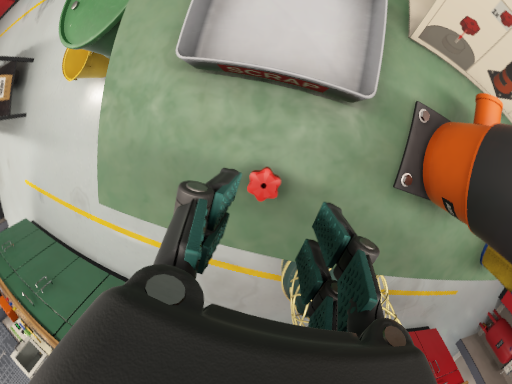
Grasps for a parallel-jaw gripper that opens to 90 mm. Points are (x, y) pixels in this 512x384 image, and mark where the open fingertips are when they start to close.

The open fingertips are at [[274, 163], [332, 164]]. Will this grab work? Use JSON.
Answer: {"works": false, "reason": "finger_hits_object"}

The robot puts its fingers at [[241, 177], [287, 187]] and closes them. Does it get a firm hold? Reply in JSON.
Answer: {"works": true}

